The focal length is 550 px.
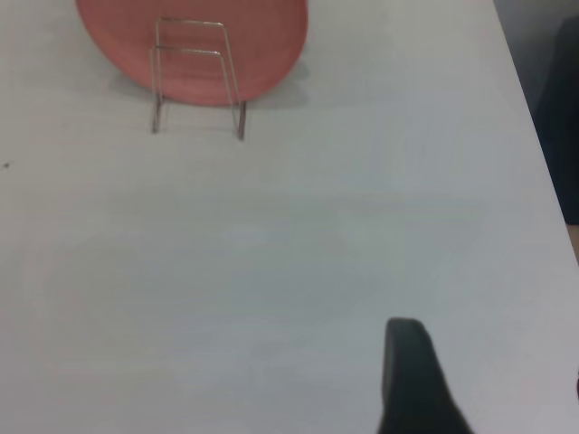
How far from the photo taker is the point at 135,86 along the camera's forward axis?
1.877 ft

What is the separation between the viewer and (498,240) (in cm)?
49.6

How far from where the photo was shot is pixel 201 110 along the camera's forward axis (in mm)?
559

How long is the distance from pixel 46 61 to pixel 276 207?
30.0 cm

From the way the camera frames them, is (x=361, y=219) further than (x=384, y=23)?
No

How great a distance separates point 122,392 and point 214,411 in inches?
2.76

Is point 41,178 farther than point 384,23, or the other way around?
point 384,23

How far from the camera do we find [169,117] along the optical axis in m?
0.55

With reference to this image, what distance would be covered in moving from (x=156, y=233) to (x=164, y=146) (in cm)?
9.7

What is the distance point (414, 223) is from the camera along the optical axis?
501mm

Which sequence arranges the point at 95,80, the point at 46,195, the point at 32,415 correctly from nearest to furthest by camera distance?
the point at 32,415, the point at 46,195, the point at 95,80

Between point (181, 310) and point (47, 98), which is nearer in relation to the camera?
point (181, 310)

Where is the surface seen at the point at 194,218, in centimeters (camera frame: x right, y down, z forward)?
(-8.1, -0.3, 49.3)

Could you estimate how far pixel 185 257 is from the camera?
472 mm

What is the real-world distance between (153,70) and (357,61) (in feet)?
0.73

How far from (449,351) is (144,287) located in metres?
0.25

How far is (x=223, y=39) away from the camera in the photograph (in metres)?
0.55

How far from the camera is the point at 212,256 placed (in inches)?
18.66

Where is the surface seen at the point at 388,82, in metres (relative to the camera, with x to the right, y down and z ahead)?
(0.112, -0.149, 0.593)

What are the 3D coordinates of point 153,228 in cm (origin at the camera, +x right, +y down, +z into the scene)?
(-11.6, 0.6, 48.5)

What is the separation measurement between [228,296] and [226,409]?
0.09 meters

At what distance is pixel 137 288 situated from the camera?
17.92 inches

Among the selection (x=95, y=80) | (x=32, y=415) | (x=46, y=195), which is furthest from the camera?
(x=95, y=80)
